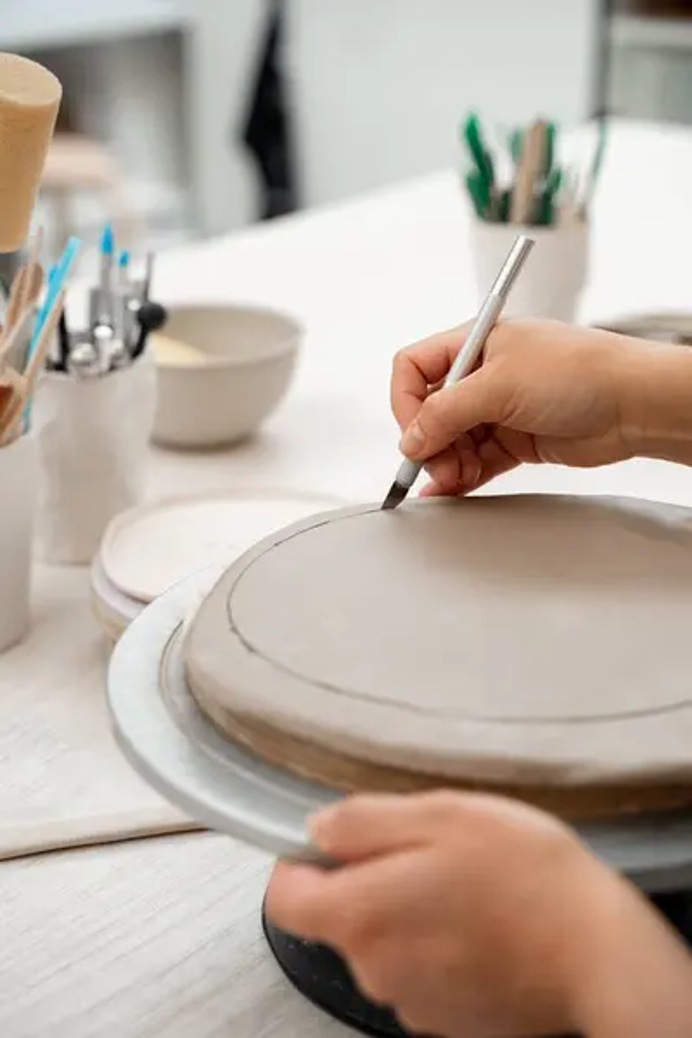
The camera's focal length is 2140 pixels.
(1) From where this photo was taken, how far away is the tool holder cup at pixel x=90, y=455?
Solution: 115 cm.
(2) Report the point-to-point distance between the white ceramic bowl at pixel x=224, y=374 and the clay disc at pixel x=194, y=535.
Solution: 18 cm.
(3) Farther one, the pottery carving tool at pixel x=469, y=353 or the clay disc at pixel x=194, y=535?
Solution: The clay disc.
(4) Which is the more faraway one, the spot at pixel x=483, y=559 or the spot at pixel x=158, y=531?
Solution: The spot at pixel x=158, y=531.
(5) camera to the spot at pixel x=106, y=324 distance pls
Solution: 116 cm.
